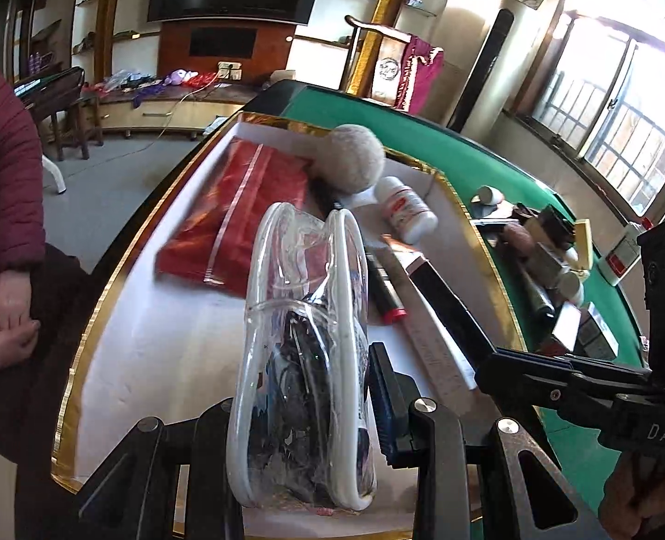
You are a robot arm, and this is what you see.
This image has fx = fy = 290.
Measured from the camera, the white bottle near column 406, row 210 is 0.217 meters away.
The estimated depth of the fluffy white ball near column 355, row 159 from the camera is 0.216 meters.
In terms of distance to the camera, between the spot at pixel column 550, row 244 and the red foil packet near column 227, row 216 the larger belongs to the spot at pixel column 550, row 244.
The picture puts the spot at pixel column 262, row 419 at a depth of 0.071 meters.
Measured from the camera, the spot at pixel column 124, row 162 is 1.299 meters away.
